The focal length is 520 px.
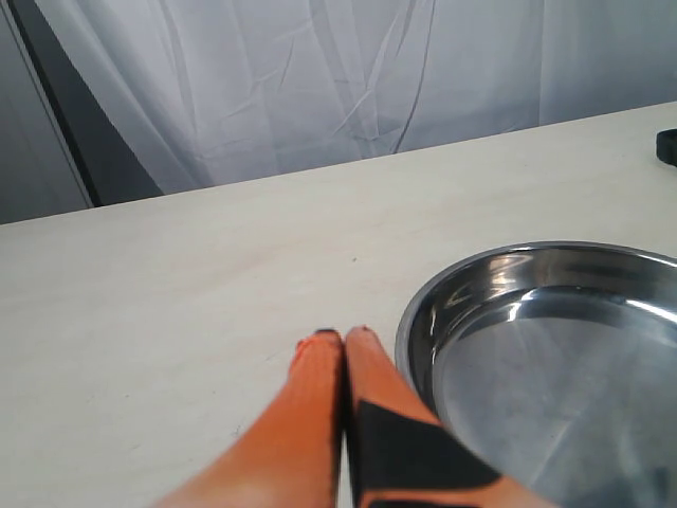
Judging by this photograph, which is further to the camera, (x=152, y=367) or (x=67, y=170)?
(x=67, y=170)

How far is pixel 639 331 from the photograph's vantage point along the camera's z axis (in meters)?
0.382

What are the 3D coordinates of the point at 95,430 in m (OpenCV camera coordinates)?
(-0.166, 0.138, 0.363)

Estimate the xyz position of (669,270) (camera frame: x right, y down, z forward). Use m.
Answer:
(0.241, 0.029, 0.381)

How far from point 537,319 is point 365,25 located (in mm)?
495

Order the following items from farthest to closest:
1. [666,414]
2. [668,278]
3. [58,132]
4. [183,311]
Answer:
[58,132]
[183,311]
[668,278]
[666,414]

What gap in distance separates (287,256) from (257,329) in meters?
0.114

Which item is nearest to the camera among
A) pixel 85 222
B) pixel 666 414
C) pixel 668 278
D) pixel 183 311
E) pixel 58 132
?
pixel 666 414

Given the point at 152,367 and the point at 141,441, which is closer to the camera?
the point at 141,441

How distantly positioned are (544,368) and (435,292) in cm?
8.9

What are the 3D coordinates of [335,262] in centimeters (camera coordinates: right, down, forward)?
(-0.1, 3.2, 50.9)

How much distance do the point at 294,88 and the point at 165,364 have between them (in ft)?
1.547

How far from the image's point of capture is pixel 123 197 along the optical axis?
0.871 m

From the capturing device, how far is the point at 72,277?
1.798ft

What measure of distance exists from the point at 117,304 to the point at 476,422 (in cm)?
34.1

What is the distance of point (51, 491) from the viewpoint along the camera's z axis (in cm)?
32.3

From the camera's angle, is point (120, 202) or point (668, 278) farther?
point (120, 202)

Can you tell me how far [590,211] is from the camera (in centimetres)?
53.7

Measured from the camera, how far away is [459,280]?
0.403 meters

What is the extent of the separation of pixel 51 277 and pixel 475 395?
0.447 m

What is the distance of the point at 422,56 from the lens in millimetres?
763

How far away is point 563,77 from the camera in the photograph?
81.5 cm

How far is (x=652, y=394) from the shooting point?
1.095 feet
